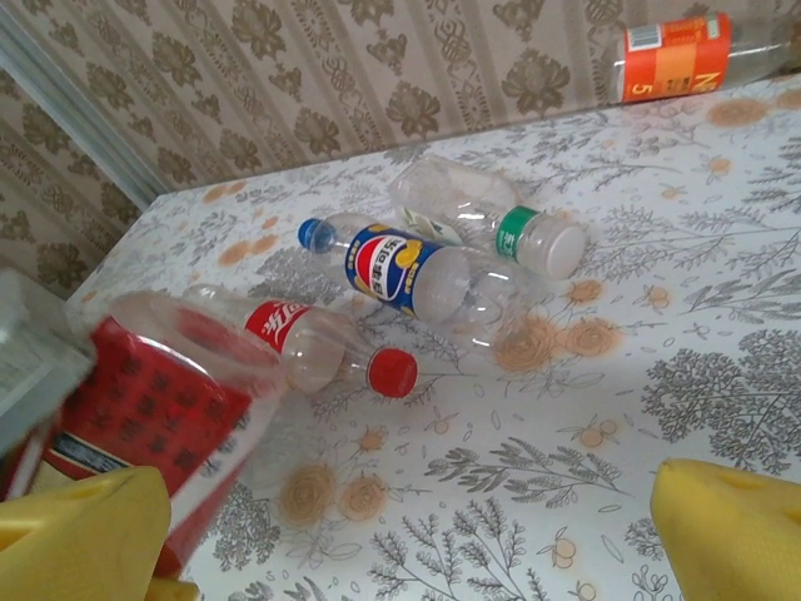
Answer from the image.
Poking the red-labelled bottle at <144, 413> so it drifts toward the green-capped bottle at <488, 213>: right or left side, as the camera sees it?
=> Left.
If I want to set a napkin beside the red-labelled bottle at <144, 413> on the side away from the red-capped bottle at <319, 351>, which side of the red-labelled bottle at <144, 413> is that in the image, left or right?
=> Left.
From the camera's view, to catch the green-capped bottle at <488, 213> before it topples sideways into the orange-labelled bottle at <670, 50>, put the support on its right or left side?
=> Right.
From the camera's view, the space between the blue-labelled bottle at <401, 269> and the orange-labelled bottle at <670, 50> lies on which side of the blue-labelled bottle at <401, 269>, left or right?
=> Right.
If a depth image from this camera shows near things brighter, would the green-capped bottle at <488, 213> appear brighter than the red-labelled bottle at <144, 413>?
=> No.
